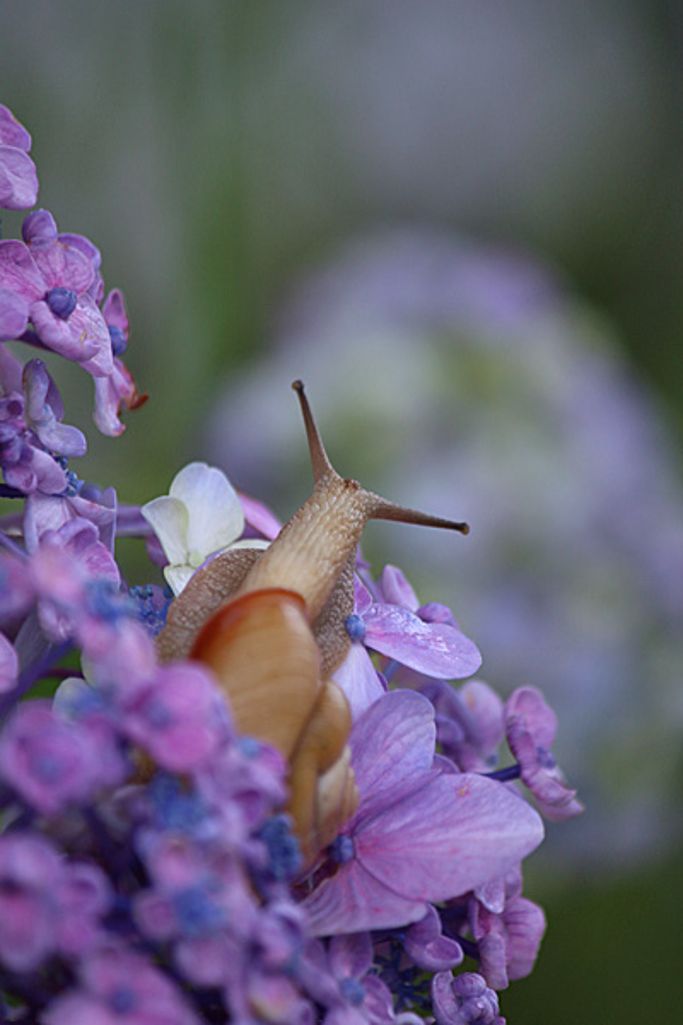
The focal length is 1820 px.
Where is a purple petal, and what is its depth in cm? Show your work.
Pixel: (448, 836)
Endpoints: (357, 856), (540, 819)
Apparent size = sqrt((540 - 357)^2 + (856 - 819)^2) = 187 px
Actual size: about 1.8 cm
Depth = focal length * actual size / apparent size = 1820 * 1.8 / 187 = 17.5 cm
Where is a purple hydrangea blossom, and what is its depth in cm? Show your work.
Pixel: (414, 827)
Endpoints: (367, 928), (432, 709)
Apparent size = sqrt((432 - 367)^2 + (928 - 709)^2) = 228 px
Actual size: about 2.2 cm
Depth = focal length * actual size / apparent size = 1820 * 2.2 / 228 = 17.6 cm
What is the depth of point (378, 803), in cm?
17.9
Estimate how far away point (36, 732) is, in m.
0.148
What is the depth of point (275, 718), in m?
0.164
